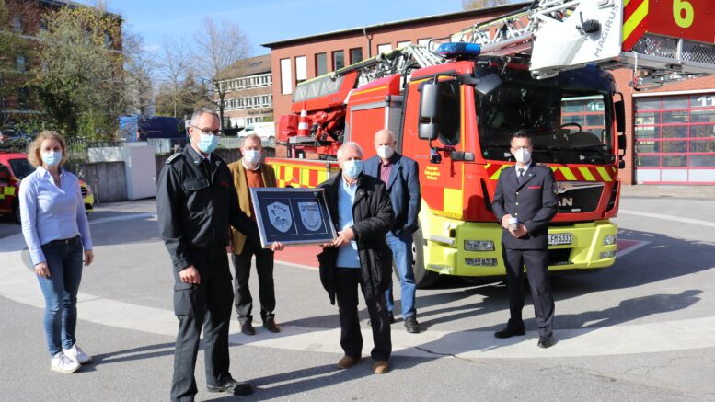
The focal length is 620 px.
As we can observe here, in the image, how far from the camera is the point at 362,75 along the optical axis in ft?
34.1

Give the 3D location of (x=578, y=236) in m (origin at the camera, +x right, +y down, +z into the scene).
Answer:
(2.43, 0.39, 6.85)

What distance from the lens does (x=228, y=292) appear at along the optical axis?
4.36 metres

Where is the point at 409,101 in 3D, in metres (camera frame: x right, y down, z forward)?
(0.62, -1.18, 7.42)

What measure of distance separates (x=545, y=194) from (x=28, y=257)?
8717 millimetres

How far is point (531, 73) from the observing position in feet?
22.5

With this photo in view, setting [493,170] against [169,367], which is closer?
[169,367]

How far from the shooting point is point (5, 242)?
12.2 m

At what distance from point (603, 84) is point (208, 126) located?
5.16 meters

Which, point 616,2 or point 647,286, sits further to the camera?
point 647,286

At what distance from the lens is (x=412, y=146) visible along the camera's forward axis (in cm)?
734

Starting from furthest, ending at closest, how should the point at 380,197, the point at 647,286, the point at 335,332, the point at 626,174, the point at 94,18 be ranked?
the point at 94,18 > the point at 626,174 > the point at 647,286 > the point at 335,332 > the point at 380,197

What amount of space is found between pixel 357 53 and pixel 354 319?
3031 centimetres

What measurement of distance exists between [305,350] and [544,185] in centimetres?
253

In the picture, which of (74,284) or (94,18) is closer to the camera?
(74,284)

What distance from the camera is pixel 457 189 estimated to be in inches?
262

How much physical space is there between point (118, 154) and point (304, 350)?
677 inches

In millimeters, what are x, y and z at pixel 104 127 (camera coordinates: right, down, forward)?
(-10044, -2922, 24719)

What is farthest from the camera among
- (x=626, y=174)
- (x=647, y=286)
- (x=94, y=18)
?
(x=94, y=18)

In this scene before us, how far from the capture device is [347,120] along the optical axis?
895 cm

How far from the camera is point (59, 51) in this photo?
82.5ft

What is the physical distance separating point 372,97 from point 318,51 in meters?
27.9

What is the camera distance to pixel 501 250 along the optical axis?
21.7 ft
